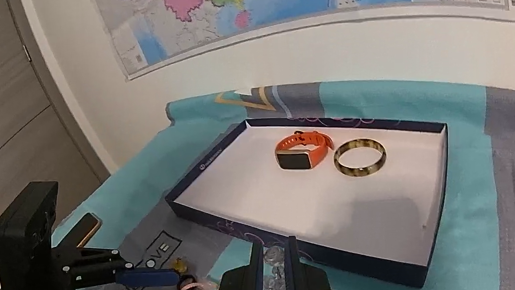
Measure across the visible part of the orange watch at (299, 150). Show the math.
Physical size ≈ 6.4 cm
Opposite edges: (275, 150), (328, 150)
Size in pixels = 328 − 275 = 53 px
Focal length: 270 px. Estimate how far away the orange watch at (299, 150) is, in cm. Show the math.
Distance = focal length × physical size ÷ size in pixels = 270 × 6.4 ÷ 53 = 32.6 cm
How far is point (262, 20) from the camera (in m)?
0.39
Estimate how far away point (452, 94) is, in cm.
29.2
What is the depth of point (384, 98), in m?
0.35
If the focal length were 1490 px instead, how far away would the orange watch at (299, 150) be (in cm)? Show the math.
Distance = focal length × physical size ÷ size in pixels = 1490 × 6.4 ÷ 53 = 179.9 cm
